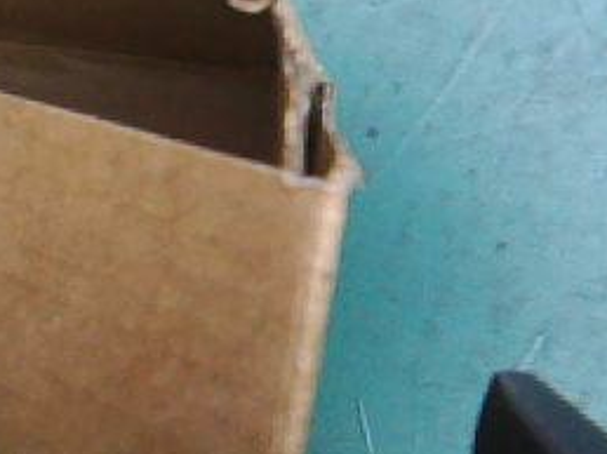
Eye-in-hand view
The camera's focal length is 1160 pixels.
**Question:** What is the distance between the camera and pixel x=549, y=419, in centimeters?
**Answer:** 11.1

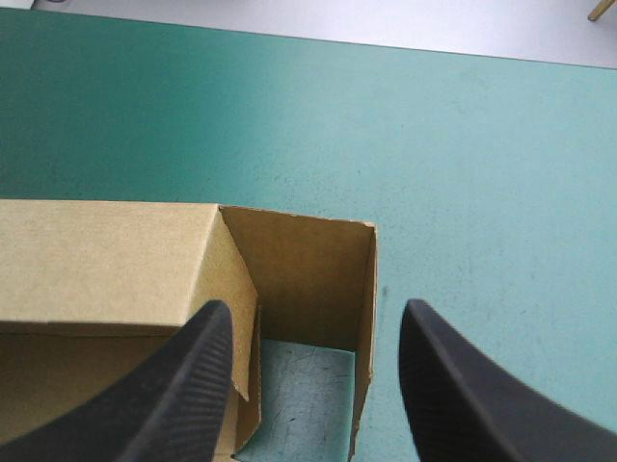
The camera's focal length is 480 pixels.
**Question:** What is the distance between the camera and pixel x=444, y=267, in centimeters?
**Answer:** 48.7

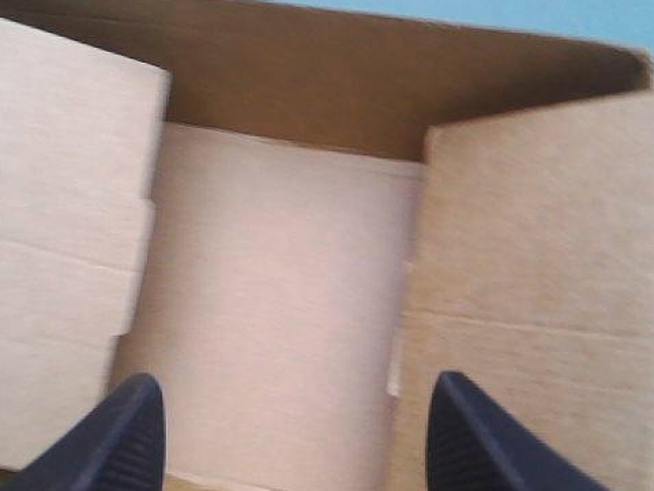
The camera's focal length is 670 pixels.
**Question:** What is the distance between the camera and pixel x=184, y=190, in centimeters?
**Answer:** 35.8

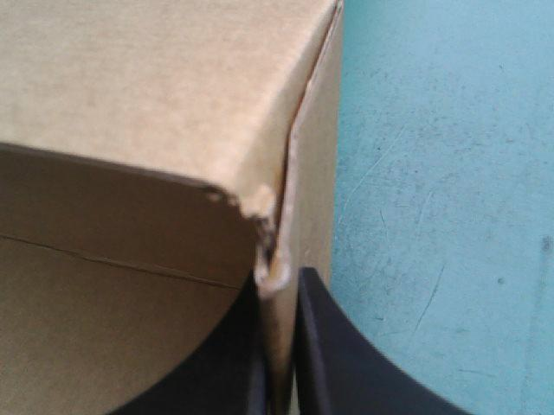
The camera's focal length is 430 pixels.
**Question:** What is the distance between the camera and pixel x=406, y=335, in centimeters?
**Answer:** 24.7

